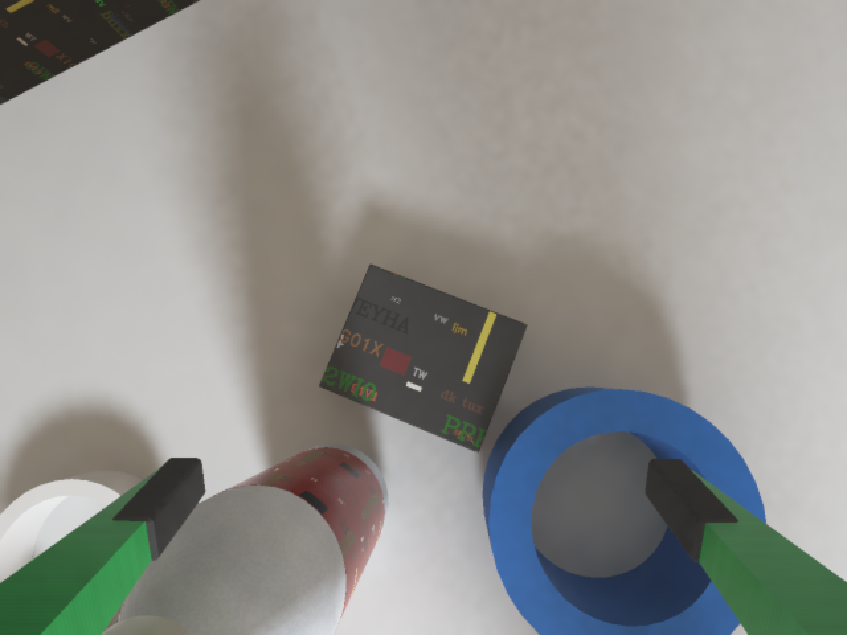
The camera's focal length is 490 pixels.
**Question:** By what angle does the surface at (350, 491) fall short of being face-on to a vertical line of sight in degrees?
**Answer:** 90 degrees

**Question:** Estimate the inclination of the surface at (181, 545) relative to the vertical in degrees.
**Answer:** 26 degrees

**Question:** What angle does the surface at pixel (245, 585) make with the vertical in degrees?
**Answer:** 26 degrees

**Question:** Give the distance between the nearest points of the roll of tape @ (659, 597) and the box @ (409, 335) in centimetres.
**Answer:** 0.8 centimetres

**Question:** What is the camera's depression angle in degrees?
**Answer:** 82 degrees

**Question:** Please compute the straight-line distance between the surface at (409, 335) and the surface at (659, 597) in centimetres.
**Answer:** 15.7 centimetres

